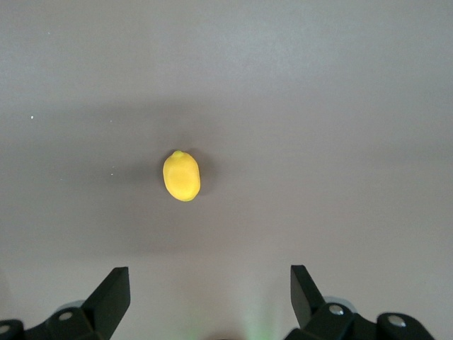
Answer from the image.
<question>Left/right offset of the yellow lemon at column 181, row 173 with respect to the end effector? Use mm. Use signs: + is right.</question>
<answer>-62</answer>
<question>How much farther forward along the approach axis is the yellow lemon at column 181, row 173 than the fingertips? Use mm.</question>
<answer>283</answer>
